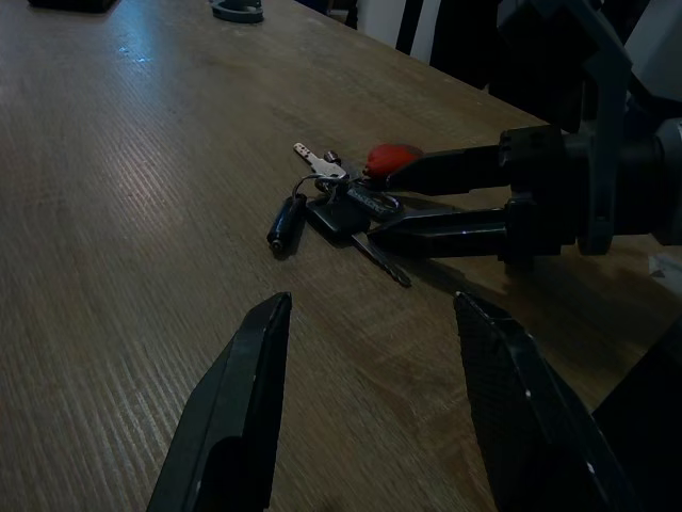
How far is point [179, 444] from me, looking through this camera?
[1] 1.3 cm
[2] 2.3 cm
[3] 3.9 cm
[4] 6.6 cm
[4] 6.6 cm
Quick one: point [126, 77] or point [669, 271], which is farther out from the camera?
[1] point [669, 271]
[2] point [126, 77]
[2] point [126, 77]
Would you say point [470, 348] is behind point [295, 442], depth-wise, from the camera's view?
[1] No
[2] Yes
[1] No
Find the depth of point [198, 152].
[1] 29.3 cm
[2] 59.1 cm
[1] 29.3 cm
